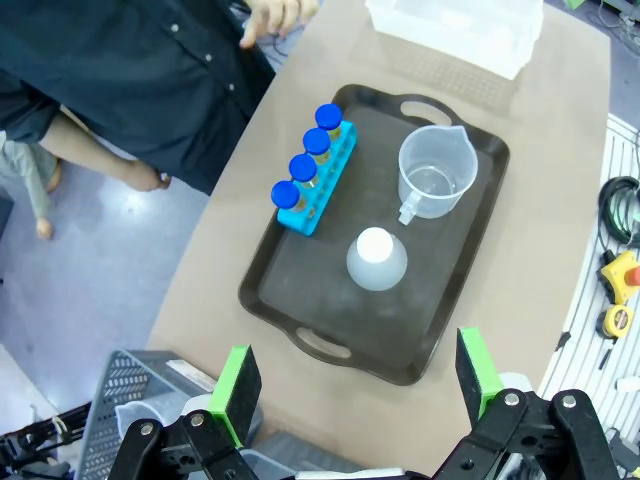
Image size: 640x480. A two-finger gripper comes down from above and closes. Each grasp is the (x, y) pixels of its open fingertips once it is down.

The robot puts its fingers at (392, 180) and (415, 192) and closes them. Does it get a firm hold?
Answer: No

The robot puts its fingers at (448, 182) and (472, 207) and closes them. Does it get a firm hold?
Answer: Yes

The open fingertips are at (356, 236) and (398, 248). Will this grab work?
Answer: Yes

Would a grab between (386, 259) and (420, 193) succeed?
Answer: No

